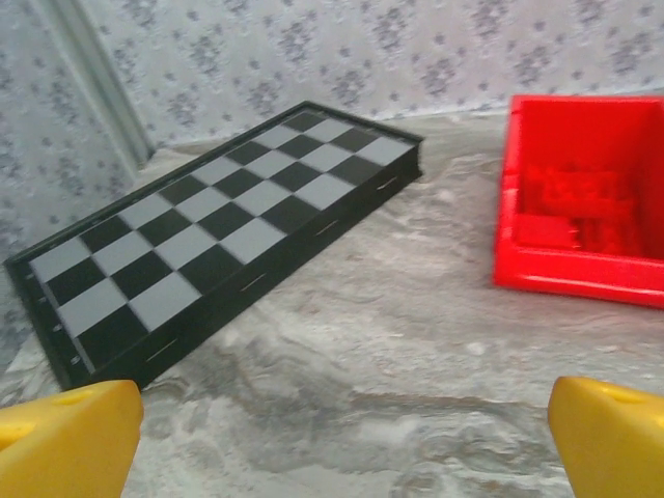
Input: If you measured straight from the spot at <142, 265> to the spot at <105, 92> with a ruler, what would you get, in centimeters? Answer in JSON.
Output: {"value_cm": 32.3}
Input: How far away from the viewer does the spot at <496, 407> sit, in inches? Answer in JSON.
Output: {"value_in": 9.6}
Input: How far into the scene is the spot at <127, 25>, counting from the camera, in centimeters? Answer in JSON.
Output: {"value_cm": 49.0}
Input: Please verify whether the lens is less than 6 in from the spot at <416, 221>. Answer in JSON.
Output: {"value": false}
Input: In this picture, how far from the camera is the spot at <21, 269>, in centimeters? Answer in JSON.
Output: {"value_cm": 34.1}
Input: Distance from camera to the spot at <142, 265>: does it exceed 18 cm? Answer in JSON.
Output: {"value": true}
